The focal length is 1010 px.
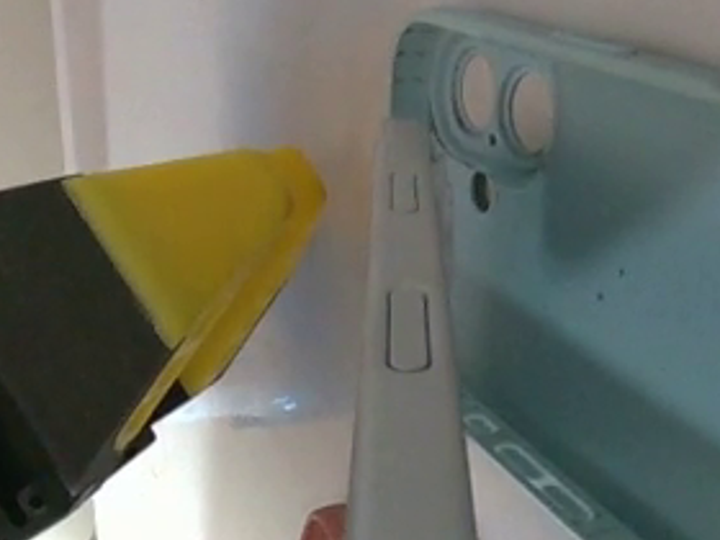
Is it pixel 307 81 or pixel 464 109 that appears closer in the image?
pixel 464 109

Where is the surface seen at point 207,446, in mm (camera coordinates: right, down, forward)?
(-60, 70, 397)

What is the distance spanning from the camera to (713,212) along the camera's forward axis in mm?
139

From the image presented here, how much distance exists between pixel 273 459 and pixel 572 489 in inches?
6.56

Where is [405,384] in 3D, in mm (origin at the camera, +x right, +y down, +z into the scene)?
(4, 11, 93)

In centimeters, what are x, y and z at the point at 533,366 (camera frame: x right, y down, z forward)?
(3.2, 1.8, 18.2)

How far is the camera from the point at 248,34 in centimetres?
30.2

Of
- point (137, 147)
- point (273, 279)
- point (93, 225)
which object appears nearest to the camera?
point (93, 225)

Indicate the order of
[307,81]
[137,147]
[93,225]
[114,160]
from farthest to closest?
[114,160]
[137,147]
[307,81]
[93,225]

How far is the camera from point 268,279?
0.23 m

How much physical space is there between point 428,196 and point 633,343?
4.6 centimetres

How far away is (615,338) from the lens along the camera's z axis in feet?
0.53

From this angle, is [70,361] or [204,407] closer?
[70,361]

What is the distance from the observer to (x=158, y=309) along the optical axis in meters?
0.18

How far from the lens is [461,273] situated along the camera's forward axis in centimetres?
20.2

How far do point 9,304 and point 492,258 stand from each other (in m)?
0.09

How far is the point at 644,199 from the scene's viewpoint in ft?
0.49

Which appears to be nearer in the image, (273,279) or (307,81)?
(273,279)

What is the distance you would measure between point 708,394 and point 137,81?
1.106ft

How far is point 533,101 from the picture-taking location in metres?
0.17

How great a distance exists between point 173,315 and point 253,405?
0.16 m

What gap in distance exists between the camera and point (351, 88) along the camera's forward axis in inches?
9.54

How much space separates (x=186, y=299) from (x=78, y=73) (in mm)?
396
